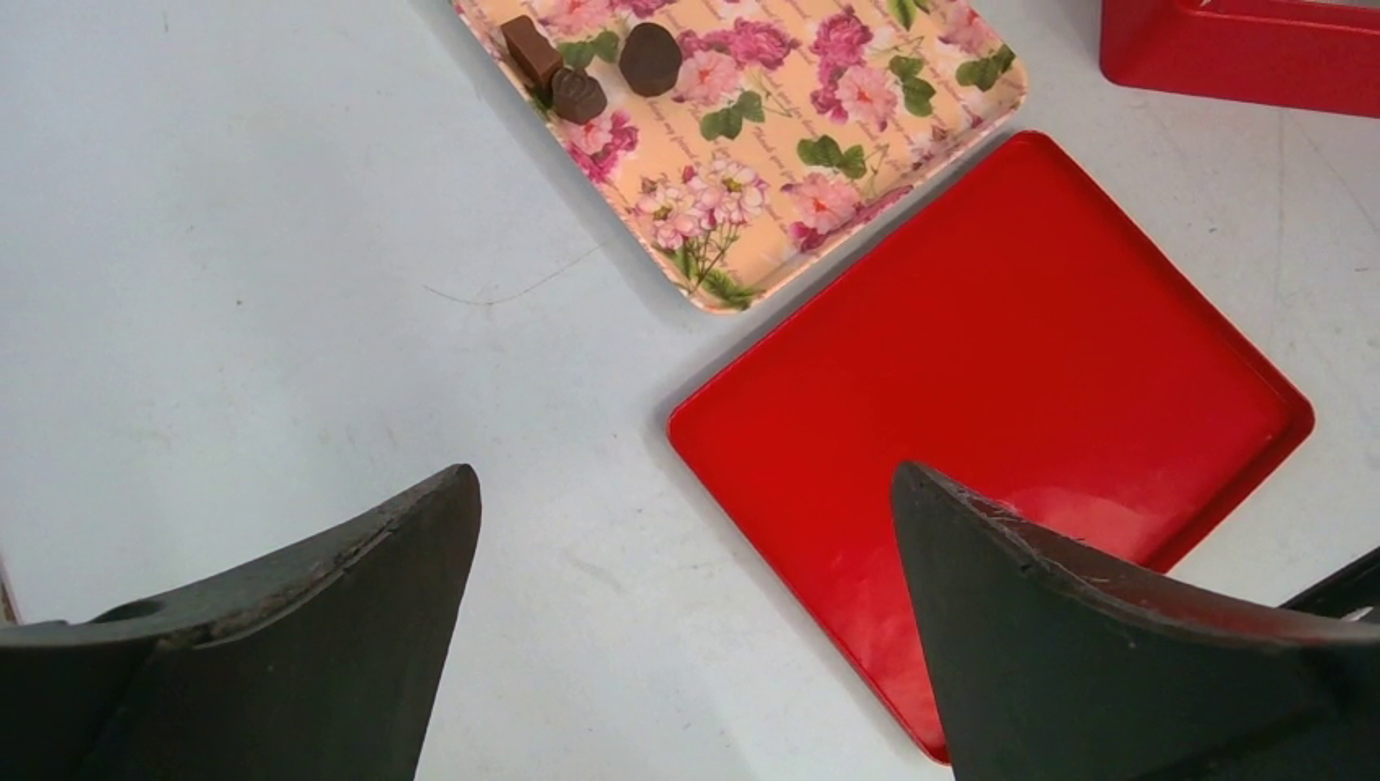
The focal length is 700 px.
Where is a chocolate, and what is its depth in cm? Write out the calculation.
Pixel: (648, 61)
Opposite edges: (622, 50), (679, 69)
Apparent size = √((679 − 622)² + (69 − 50)²) = 60 px
Real size ≈ 3.0 cm
Depth = focal length × real size / apparent size = 700 × 3.0 / 60 = 35.0 cm
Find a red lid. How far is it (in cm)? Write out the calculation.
Pixel: (1013, 353)
Opposite edges: (796, 593), (1178, 274)
Apparent size = √((1178 − 796)² + (593 − 274)²) = 498 px
Real size ≈ 24.9 cm
Depth = focal length × real size / apparent size = 700 × 24.9 / 498 = 35.0 cm
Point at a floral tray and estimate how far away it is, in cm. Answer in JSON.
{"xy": [835, 96], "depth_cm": 36.5}
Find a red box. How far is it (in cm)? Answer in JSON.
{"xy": [1281, 52], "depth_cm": 33.1}
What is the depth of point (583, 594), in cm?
32.3
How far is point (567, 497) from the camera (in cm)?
33.1
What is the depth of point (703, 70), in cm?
36.7
